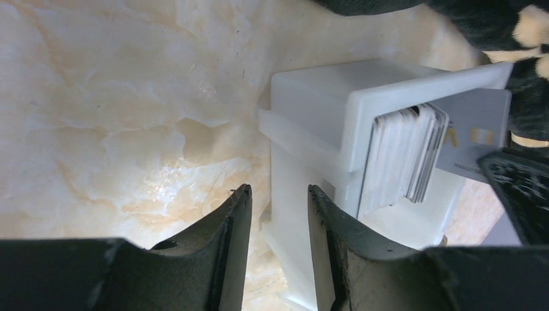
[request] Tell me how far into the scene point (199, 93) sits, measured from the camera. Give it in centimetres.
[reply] 14.6 cm
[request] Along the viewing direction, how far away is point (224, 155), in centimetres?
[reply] 17.0 cm
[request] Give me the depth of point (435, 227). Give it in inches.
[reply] 8.2 in
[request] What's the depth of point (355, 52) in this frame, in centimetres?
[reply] 19.2 cm
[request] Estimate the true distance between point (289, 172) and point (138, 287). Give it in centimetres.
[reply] 13.8 cm
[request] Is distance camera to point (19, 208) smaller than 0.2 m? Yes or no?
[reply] Yes
